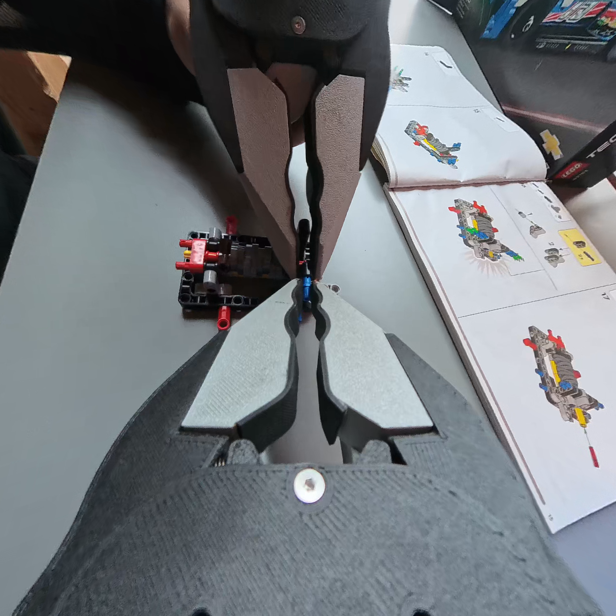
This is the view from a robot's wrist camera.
Could you tell me how far apart the dark product box near column 566, row 100 and the grey table near column 100, row 366 really are?
about 18.7 inches
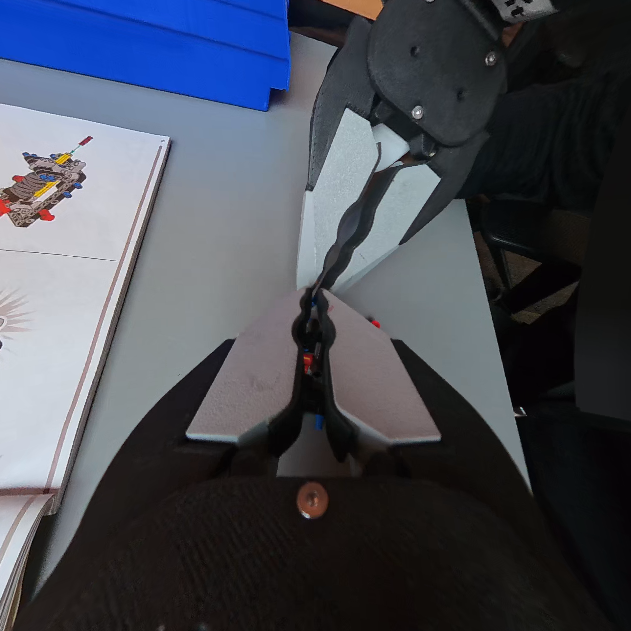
Could you tell me how far apart the spot at column 188, row 277 and the spot at column 356, row 271 really are?
about 4.7 inches
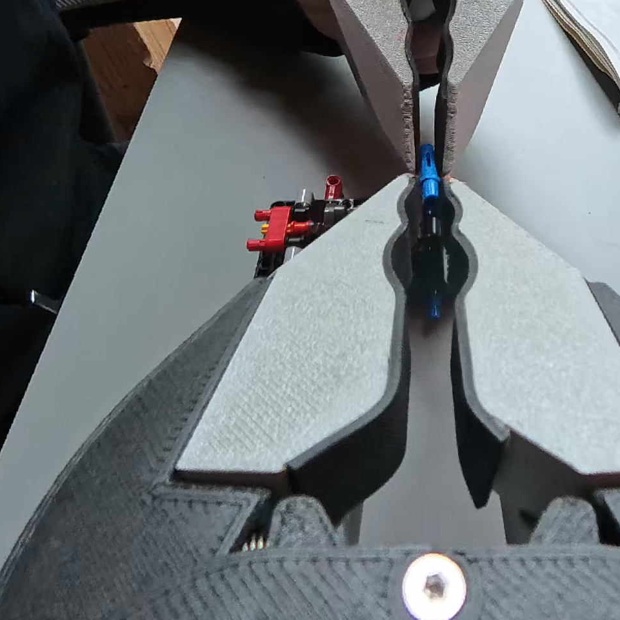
Could you tell me how far apart the table near column 188, row 148 and the spot at column 487, row 562 really are?
about 11.5 inches
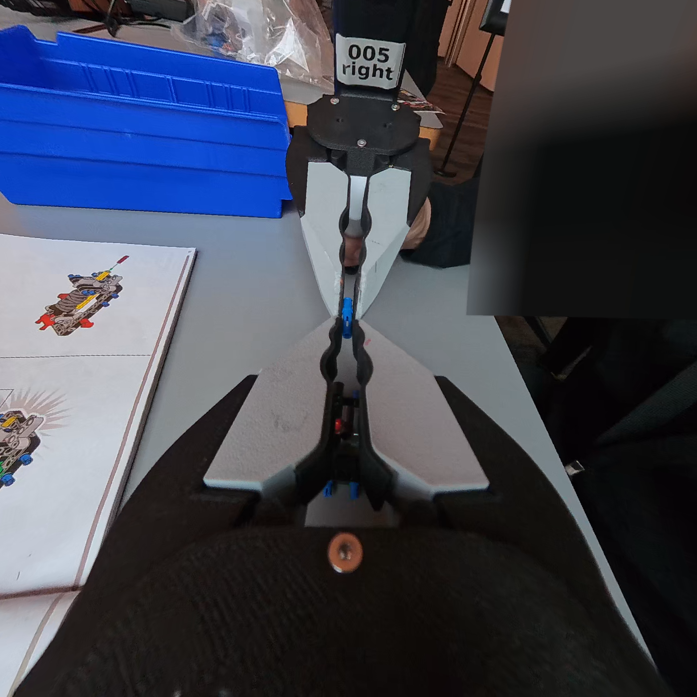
Could you tell me how far apart the blue bin near column 143, row 143 and the grey table near column 241, row 264 really are?
about 5.2 inches
